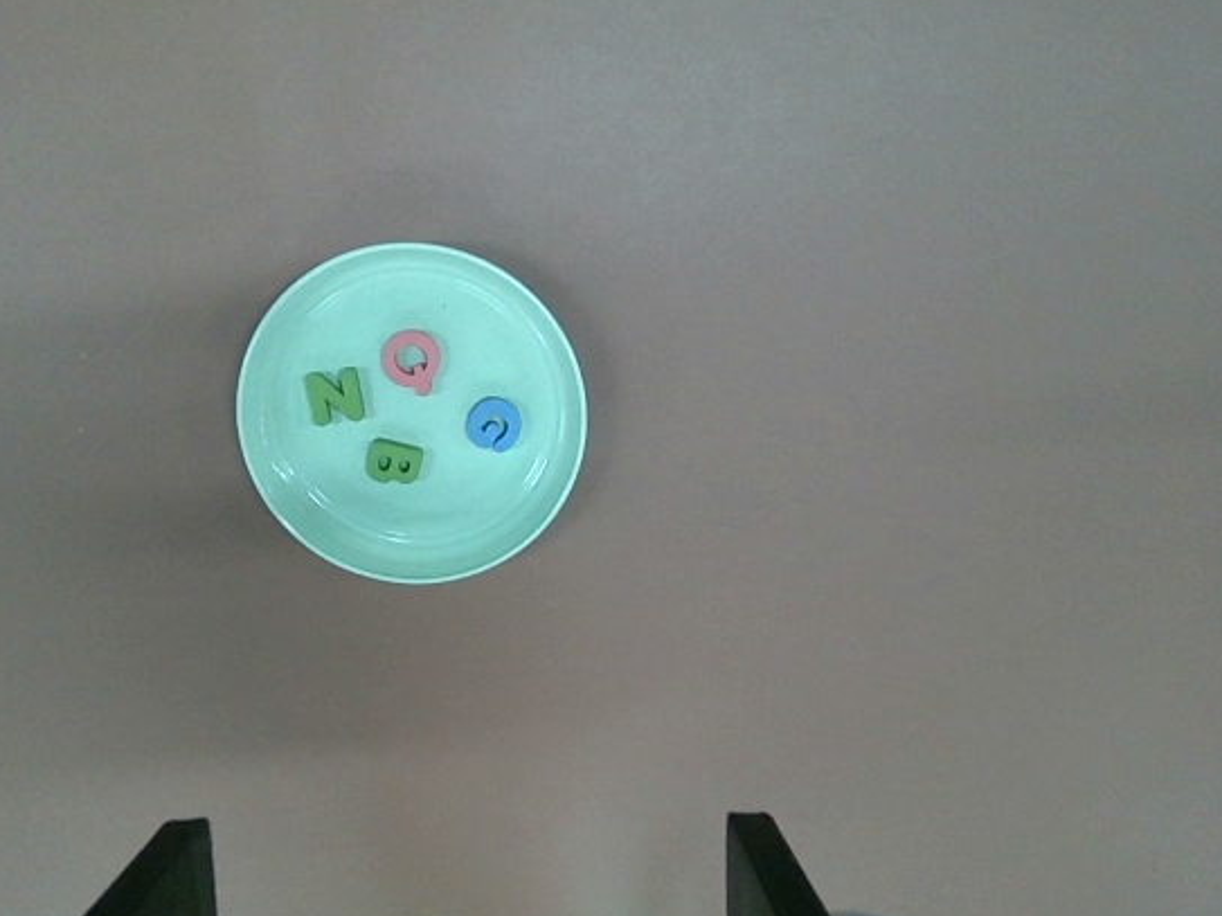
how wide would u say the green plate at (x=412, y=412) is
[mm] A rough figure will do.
around 197 mm
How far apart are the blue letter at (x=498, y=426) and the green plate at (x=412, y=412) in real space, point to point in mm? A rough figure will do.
around 51 mm
